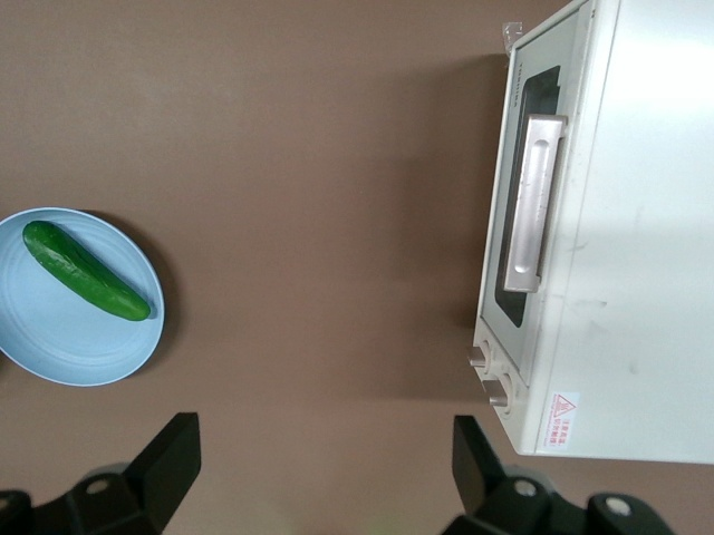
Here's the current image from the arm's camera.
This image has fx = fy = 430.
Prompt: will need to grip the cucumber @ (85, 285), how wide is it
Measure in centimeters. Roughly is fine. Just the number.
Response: 4

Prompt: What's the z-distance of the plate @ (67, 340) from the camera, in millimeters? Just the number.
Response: 551

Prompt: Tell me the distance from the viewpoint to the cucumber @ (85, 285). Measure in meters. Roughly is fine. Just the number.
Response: 0.50

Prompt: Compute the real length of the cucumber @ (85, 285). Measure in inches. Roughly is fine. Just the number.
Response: 6

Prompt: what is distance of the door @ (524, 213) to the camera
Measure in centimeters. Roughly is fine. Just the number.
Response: 33

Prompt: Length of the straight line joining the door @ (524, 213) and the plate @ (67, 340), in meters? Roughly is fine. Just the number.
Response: 0.57

